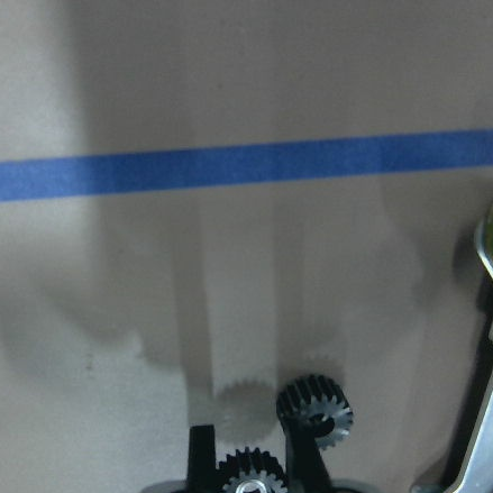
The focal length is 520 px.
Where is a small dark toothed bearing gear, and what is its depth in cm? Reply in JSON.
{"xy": [312, 399], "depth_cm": 14.9}
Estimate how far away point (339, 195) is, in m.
0.135
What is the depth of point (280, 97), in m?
0.123
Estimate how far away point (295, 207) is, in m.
0.135
